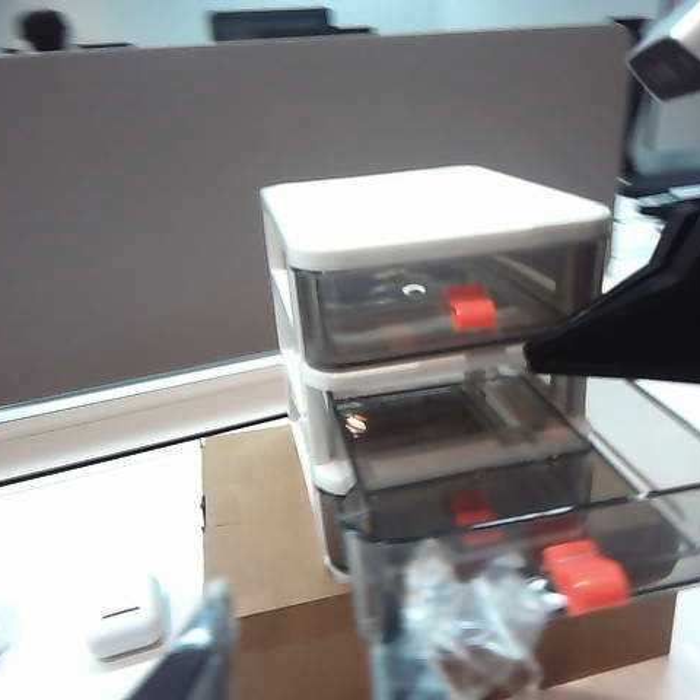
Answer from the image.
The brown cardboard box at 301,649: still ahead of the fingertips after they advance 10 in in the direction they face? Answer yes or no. no
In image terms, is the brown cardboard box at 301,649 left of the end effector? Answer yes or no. yes
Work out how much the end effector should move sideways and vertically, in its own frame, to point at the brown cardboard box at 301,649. 1.0 in left, then 7.8 in down
